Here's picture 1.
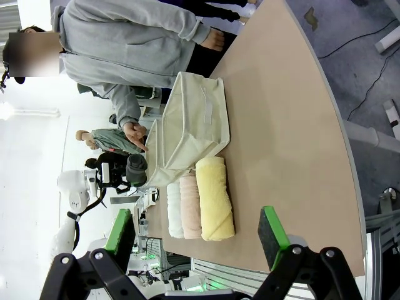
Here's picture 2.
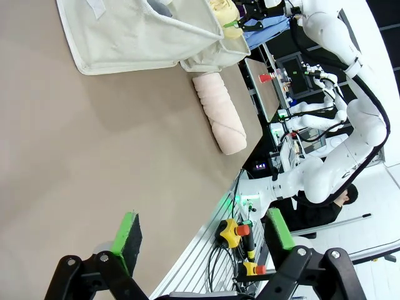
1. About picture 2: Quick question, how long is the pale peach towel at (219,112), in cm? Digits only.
21.1
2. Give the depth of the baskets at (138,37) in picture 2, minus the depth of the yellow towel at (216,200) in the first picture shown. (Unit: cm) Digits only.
-29.2
